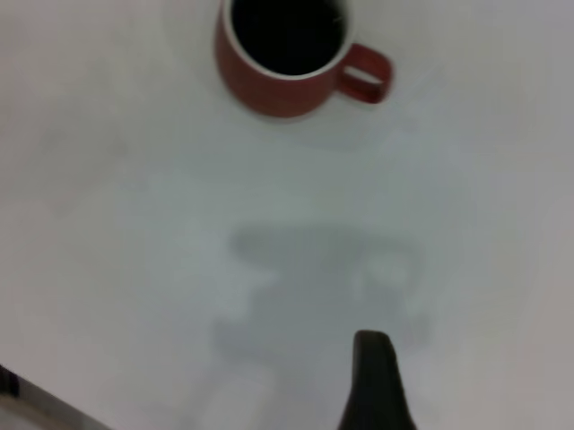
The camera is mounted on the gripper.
The spot at (91, 312) — depth? The spot at (91, 312) sits about 0.386 m away.
depth of the spot at (205, 265) Around 0.397 m.
what depth is the spot at (231, 350) at Estimated at 0.396 m.
What's the camera depth reading for the spot at (257, 125)? Estimated at 0.408 m.
camera to the spot at (179, 290) distance pls 0.394 m.
